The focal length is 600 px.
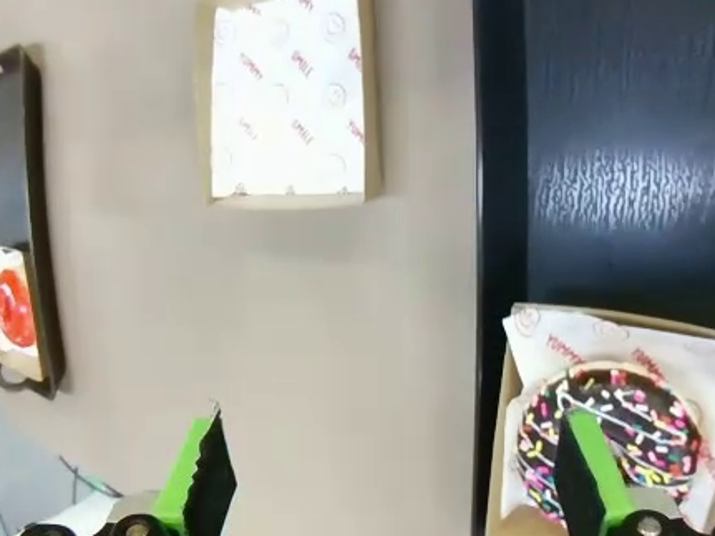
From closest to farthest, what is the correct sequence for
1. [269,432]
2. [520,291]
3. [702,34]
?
[702,34], [520,291], [269,432]

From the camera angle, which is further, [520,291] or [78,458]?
[78,458]

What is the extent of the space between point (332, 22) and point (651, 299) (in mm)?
244

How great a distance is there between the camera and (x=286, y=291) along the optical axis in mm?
411

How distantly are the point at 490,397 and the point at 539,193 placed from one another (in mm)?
112

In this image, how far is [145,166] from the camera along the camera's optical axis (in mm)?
475

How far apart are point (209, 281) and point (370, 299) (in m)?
0.146

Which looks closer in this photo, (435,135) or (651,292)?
(651,292)

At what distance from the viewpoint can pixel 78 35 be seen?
0.507 meters

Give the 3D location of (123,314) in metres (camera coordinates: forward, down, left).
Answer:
(0.529, 0.043, 0.217)

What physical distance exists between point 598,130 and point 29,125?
1.751 ft

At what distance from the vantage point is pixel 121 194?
499mm

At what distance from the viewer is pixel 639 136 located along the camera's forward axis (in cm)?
26.4

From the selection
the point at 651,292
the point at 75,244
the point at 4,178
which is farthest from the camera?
the point at 4,178

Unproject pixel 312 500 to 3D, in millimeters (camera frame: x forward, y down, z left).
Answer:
(439, 178, 35)

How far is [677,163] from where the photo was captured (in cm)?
25.6

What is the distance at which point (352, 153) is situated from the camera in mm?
357

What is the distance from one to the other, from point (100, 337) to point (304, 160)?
1.051 ft

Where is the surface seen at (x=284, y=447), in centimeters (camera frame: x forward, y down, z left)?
(44.3, 13.6, 5.6)

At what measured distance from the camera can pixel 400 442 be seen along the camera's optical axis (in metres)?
0.383

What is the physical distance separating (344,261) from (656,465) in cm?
22.1

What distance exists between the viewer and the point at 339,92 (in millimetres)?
357

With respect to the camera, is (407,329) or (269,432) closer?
(407,329)
